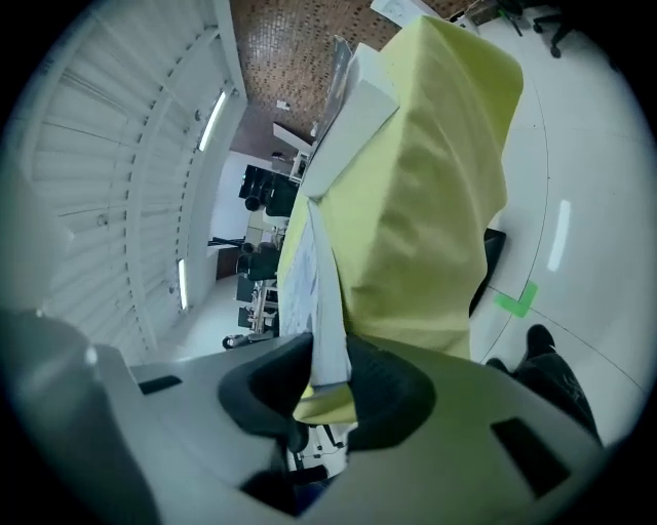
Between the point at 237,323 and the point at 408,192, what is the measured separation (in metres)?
4.590

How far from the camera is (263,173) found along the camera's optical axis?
23.647ft

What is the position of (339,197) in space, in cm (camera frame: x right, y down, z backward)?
(1.2, -7.2, -16.9)

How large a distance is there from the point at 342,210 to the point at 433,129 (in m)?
0.113

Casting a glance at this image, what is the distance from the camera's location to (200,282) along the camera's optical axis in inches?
145.57

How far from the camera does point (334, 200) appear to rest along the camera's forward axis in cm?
18.1

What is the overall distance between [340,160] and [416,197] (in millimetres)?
96

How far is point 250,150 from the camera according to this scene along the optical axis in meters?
5.651

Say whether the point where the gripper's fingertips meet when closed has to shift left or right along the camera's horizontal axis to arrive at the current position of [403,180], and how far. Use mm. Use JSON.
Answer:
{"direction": "right", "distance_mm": 62}

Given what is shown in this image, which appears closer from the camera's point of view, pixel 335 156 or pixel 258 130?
pixel 335 156

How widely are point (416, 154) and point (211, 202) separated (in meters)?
4.622

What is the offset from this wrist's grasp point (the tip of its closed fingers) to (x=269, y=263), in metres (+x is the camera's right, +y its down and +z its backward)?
(-0.800, -0.021, -1.940)

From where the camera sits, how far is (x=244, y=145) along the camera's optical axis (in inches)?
205.62

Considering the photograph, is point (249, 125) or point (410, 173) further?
point (249, 125)

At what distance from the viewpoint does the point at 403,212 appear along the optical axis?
0.352 feet

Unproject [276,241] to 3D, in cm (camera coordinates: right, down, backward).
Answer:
(-79.0, -29.2, -228.7)

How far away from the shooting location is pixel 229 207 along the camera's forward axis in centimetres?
646.3

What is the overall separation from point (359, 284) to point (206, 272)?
17.219 feet

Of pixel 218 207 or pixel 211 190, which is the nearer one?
pixel 211 190

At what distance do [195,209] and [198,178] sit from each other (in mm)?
707

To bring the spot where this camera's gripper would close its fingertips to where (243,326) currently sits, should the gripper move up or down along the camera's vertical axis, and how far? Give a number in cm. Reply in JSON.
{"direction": "down", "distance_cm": 153.8}

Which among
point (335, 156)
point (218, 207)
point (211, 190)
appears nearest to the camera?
point (335, 156)

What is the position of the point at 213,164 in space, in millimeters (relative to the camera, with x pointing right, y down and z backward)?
(-2717, -2262, -2817)

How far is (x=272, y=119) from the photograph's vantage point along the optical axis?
10.826ft

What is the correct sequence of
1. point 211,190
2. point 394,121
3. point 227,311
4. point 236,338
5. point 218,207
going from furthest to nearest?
point 218,207 > point 227,311 > point 211,190 > point 236,338 > point 394,121

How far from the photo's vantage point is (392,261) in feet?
0.374

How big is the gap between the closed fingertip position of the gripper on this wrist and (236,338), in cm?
264.4
